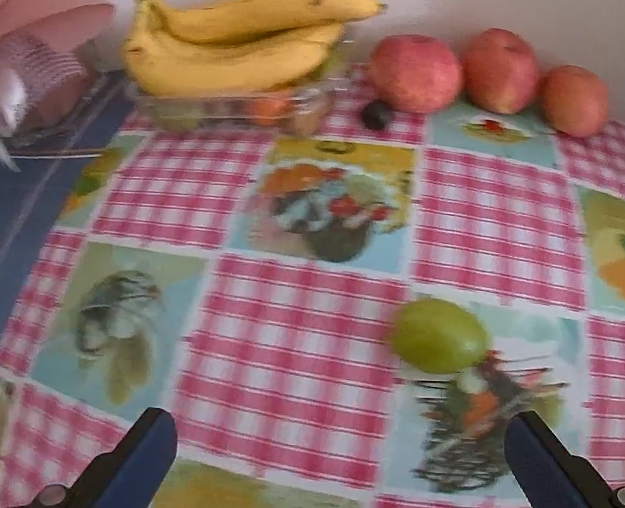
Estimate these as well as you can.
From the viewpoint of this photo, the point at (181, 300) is 24 cm away.
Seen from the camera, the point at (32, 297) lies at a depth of 25 cm.
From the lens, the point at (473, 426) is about 18 cm away.
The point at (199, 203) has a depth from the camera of 28 cm.
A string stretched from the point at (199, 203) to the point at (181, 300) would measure 8 cm.
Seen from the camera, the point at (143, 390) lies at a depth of 21 cm.
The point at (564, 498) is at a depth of 6 cm.
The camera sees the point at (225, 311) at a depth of 23 cm.
